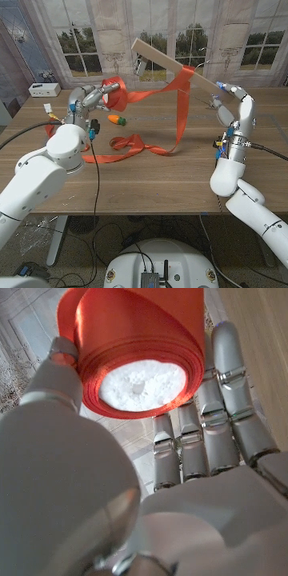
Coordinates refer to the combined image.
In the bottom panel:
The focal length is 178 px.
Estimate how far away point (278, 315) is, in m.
0.342
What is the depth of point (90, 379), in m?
0.091
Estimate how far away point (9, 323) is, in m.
0.568
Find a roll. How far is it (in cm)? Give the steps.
Pixel: (138, 355)
Edge pixels: (78, 353), (203, 353)
Apparent size = 203 − 78 = 125 px
Actual size ≈ 6.3 cm
Distance from the camera = focal length × actual size ÷ apparent size = 178 × 6.3 ÷ 125 = 9.0 cm
